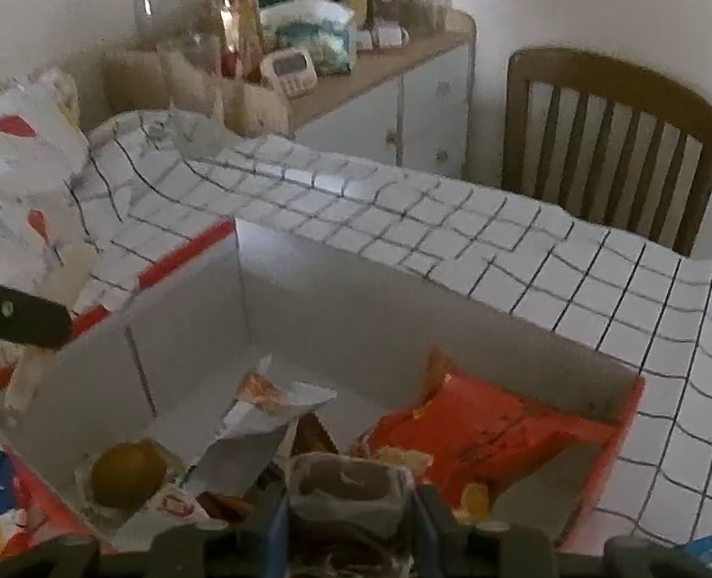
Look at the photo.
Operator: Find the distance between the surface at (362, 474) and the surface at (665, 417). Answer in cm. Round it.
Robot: 34 cm
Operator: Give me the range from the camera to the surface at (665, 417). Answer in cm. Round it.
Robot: 40 cm
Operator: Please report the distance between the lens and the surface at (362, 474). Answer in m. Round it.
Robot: 0.13 m
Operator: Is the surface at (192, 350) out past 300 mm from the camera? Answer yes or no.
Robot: yes
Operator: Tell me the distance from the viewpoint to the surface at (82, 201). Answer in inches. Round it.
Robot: 25 in
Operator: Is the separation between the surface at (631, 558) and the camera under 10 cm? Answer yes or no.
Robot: yes
